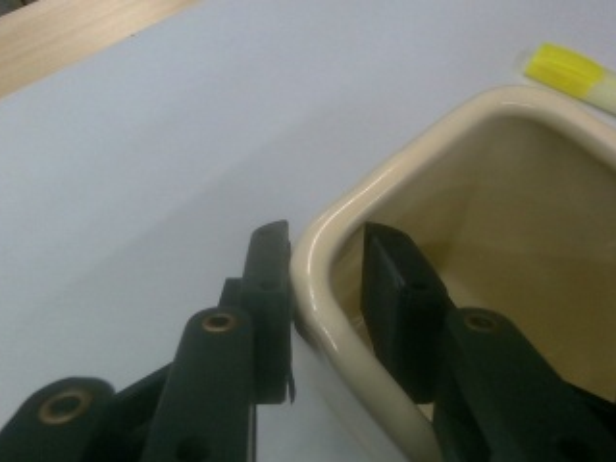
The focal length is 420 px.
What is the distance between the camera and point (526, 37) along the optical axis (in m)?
0.303

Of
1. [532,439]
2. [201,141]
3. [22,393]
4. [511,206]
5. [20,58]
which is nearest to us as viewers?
[532,439]

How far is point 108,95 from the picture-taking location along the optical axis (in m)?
0.252

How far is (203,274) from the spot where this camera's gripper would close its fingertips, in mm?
112

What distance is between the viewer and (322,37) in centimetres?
28.7

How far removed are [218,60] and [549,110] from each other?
230mm

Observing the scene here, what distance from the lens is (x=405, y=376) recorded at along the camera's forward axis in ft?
0.259

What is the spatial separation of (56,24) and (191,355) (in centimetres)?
34.3

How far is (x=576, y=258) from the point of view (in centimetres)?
10.3

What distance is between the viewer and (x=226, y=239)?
0.716 feet

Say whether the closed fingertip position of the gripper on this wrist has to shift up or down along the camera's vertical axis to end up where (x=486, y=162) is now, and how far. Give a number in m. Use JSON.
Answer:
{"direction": "up", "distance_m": 0.024}

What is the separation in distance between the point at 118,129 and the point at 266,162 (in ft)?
0.298

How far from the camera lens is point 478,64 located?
0.287 metres

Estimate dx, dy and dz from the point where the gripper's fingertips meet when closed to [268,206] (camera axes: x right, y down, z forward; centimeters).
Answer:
(-2.6, -2.1, 11.5)

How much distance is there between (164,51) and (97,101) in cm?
5.6

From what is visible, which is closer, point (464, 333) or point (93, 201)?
point (464, 333)

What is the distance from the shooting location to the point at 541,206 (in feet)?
0.337

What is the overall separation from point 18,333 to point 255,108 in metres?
0.175

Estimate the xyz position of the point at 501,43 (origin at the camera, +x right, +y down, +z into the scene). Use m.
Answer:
(0.135, -0.132, 0.298)

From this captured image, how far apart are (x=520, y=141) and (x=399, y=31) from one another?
0.235 metres

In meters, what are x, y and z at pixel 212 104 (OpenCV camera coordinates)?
(-0.059, -0.078, 0.255)

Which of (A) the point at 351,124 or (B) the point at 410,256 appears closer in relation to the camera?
(B) the point at 410,256

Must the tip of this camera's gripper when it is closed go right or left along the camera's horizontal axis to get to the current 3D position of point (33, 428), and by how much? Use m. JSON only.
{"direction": "left", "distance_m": 0.039}

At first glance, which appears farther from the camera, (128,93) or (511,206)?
(128,93)

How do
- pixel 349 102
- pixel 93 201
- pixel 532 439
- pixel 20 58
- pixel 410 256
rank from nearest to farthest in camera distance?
pixel 532 439 → pixel 410 256 → pixel 93 201 → pixel 349 102 → pixel 20 58

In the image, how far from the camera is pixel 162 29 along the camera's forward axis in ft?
0.915

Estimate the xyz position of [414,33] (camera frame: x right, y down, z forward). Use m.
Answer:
(0.074, -0.138, 0.296)
